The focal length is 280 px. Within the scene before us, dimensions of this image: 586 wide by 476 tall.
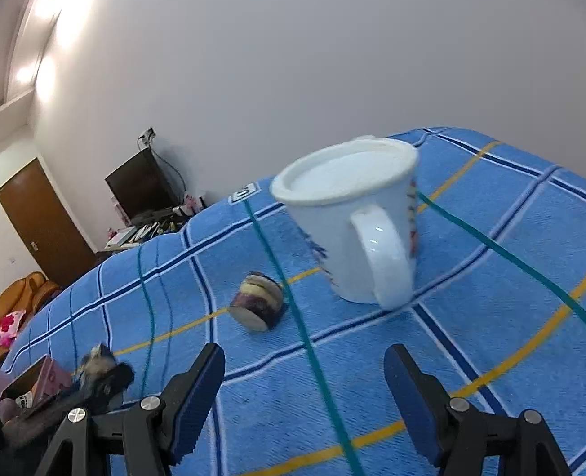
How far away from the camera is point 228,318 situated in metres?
0.23

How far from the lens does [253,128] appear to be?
1.24 meters

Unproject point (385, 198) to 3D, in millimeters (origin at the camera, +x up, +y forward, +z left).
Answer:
(22, 143, -49)

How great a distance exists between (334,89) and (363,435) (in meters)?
1.10

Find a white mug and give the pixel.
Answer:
(356, 235)

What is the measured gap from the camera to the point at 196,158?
1513 millimetres

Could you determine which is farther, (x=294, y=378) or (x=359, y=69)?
(x=359, y=69)

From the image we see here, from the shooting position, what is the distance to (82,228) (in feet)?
10.96

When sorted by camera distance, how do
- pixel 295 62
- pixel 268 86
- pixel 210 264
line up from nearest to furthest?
pixel 210 264
pixel 295 62
pixel 268 86

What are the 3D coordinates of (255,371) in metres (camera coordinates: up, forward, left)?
(-0.092, 0.174, 0.027)

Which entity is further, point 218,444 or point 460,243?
point 460,243

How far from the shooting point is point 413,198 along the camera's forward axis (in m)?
0.16

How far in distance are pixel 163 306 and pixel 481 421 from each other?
0.30 metres

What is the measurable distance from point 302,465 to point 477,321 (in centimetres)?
13.4

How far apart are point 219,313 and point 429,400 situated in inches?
8.29

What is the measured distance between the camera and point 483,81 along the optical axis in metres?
0.67

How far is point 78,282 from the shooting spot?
1.049ft

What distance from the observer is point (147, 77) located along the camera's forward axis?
1271 mm
